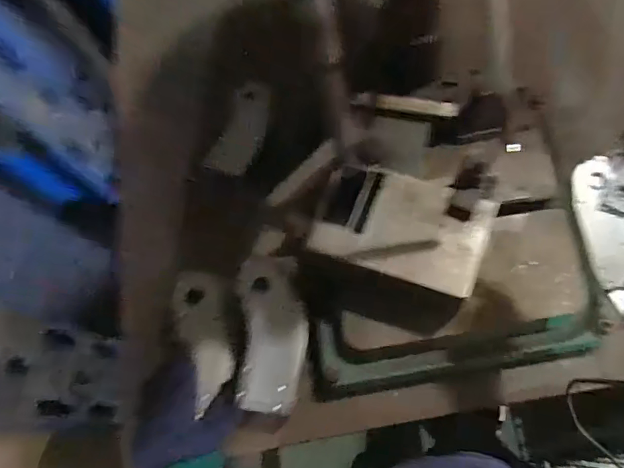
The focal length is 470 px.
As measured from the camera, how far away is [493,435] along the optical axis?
1150 mm

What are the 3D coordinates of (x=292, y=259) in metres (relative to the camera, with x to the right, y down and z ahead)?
(-0.018, 0.036, 0.606)

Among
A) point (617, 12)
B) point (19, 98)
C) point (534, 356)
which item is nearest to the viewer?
point (534, 356)

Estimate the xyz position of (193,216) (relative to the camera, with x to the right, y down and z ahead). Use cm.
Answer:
(-15.6, -1.6, 72.0)

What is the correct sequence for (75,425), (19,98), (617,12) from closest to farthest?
(617,12)
(19,98)
(75,425)

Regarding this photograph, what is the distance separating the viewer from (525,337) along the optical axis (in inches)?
20.88

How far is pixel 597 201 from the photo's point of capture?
0.591 meters

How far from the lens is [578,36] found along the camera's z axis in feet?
2.447

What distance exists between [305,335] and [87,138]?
0.610 m

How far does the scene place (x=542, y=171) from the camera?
0.586 m

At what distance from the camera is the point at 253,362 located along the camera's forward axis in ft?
1.846

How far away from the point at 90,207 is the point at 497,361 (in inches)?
33.11

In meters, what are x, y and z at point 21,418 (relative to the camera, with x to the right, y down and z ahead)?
(-0.421, 0.284, 0.779)

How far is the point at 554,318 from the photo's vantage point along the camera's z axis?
52.0cm

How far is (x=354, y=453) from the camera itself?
1.164 meters

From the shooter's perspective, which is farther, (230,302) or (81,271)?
(81,271)

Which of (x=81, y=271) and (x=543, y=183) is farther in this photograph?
(x=81, y=271)

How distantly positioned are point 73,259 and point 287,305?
0.604m

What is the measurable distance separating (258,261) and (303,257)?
0.059 meters

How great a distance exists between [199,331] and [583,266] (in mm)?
485

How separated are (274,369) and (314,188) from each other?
21.4 centimetres

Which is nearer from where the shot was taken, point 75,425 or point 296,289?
point 296,289

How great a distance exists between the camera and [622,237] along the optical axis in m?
0.590
